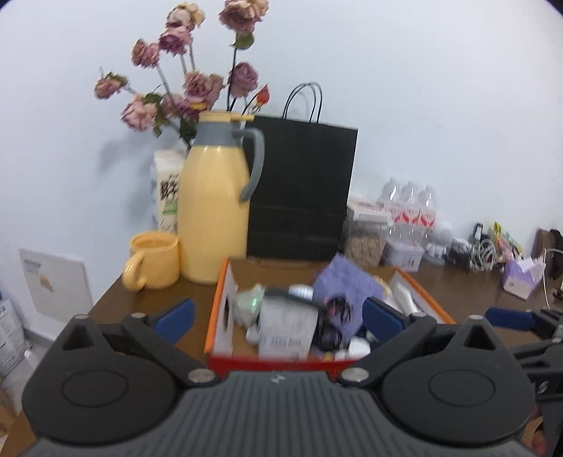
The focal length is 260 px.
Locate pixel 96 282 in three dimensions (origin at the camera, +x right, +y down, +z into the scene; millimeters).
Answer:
(-661, 172, 769)

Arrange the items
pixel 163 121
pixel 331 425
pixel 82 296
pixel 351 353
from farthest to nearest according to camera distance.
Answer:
1. pixel 82 296
2. pixel 163 121
3. pixel 351 353
4. pixel 331 425

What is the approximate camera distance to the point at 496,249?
0.71m

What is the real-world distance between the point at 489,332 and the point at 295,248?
22.07 inches

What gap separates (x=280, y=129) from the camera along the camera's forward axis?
552 millimetres

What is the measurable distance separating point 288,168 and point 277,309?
0.36 m

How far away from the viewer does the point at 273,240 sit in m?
0.62

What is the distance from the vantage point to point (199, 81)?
1.316 feet

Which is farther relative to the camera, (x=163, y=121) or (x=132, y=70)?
(x=132, y=70)

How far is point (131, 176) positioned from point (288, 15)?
635 millimetres

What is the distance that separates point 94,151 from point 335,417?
2.852 feet

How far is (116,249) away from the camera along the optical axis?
73.1 cm

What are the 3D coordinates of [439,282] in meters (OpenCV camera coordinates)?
(0.424, 0.125, 0.596)

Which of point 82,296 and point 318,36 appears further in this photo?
point 82,296

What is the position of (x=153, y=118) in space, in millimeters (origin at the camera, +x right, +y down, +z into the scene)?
(-257, -239, 457)

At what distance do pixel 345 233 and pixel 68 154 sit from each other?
88.6 cm

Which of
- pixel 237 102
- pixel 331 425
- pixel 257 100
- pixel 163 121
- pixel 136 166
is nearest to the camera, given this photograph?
pixel 331 425

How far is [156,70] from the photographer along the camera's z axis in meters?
0.56

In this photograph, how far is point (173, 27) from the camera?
1.136 ft

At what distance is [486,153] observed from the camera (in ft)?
2.19

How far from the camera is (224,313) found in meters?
0.33

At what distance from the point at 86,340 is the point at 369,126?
735 mm

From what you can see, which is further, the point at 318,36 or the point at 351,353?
the point at 318,36
